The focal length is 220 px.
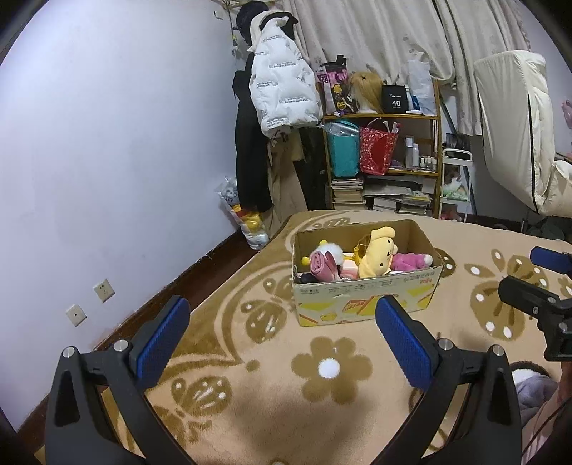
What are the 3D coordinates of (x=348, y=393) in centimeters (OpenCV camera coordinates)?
(8.9, 22.0, 23.5)

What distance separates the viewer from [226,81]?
1.185 metres

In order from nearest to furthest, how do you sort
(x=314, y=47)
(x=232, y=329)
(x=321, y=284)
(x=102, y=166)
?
(x=321, y=284) < (x=232, y=329) < (x=102, y=166) < (x=314, y=47)

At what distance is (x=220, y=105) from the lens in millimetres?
1190

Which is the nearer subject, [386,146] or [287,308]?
[287,308]

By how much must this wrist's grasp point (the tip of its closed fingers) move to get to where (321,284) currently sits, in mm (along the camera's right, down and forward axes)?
(52, 35, 164)

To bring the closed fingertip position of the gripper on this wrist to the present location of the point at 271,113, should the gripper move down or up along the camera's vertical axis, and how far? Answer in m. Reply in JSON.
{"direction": "up", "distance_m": 0.563}

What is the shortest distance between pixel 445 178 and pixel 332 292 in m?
1.231

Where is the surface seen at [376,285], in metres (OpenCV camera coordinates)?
(0.134, 0.074, 0.292)

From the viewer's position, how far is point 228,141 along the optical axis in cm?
130.1

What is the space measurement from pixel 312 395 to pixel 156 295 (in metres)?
1.067

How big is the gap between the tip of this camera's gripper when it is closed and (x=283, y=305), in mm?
305

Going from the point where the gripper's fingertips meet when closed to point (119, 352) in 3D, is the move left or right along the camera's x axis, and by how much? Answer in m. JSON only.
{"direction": "left", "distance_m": 0.060}

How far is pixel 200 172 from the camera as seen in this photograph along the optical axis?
3.848 feet

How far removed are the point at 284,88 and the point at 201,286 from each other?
1.168m

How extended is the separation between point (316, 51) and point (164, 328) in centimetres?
156.2

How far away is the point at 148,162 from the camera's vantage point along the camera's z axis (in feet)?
2.950

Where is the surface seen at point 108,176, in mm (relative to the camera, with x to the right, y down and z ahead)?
(-782, -253, 733)

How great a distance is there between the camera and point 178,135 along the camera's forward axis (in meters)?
1.008

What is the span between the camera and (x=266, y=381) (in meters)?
0.267

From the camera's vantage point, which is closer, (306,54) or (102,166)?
(102,166)

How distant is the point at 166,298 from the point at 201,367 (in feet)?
3.009

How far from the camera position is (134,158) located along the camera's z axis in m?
0.832

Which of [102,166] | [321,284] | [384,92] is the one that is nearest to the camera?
[321,284]

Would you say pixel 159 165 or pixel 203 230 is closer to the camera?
pixel 159 165

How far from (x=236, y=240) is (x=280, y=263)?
3.254 ft

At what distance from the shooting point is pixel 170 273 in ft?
3.612
